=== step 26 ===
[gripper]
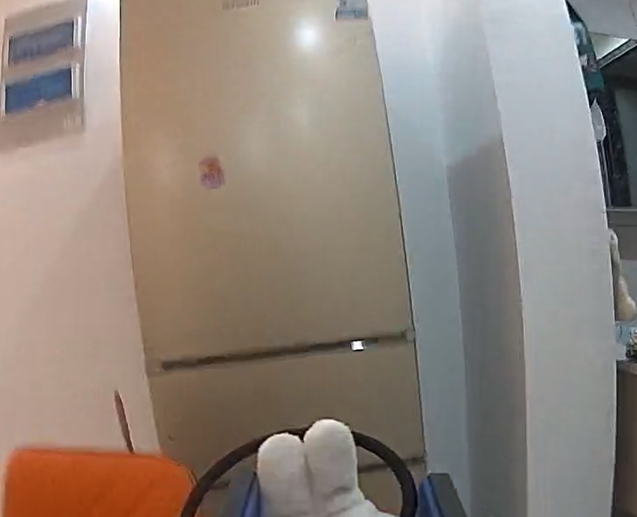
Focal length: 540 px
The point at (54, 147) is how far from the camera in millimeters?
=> In camera coordinates, the point at (54, 147) has a depth of 1524 millimetres.
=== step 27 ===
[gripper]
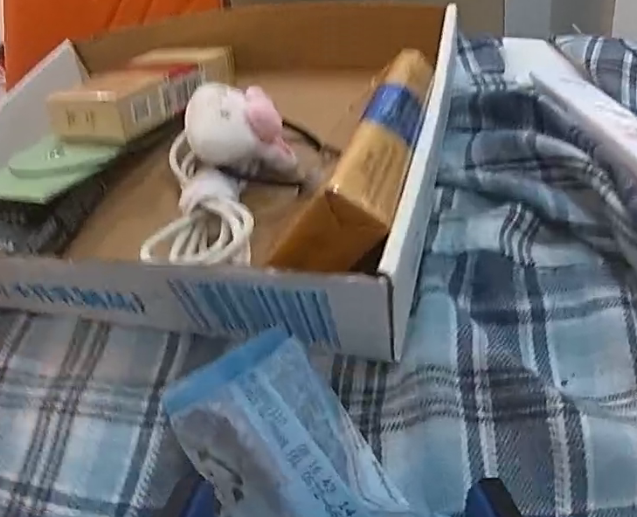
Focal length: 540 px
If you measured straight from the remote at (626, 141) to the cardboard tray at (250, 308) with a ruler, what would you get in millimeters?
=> The direct distance between the remote at (626, 141) and the cardboard tray at (250, 308) works out to 148 millimetres.
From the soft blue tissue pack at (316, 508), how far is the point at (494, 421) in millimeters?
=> As the crow flies, the soft blue tissue pack at (316, 508) to the point at (494, 421) is 62 millimetres.
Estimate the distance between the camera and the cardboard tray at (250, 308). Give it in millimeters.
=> The cardboard tray at (250, 308) is at a depth of 150 millimetres.
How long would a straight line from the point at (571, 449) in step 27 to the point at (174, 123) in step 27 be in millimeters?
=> In the real scene, the point at (571, 449) in step 27 and the point at (174, 123) in step 27 are separated by 234 millimetres, point to point.
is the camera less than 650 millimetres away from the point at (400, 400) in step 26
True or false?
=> false
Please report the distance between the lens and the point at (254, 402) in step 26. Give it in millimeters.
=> The image puts the point at (254, 402) in step 26 at a depth of 982 millimetres.
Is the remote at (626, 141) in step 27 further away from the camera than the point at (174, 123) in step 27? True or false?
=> false
